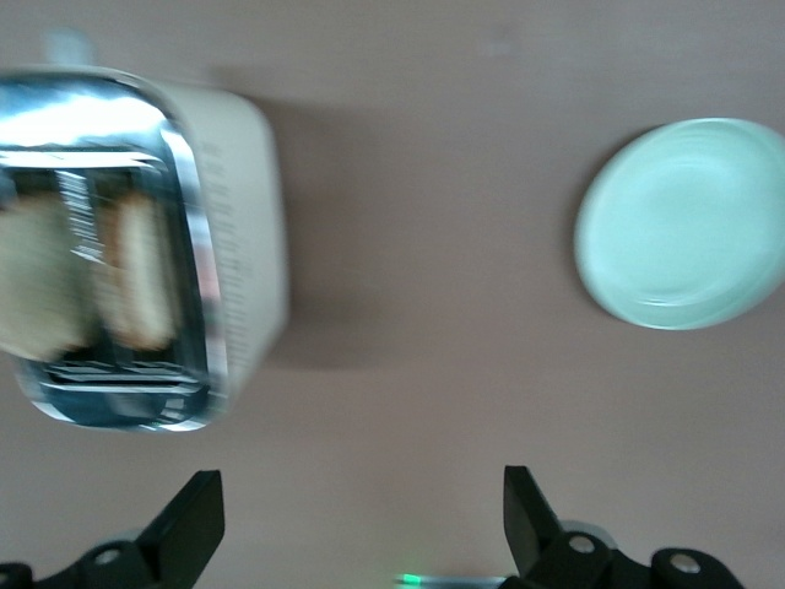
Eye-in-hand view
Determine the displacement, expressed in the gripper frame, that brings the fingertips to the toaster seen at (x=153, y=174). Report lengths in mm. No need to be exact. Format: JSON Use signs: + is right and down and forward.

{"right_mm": -139, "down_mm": -127, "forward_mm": 138}

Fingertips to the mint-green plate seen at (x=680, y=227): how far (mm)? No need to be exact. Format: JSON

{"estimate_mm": 431}

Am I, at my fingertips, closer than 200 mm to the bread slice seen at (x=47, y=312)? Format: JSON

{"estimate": false}

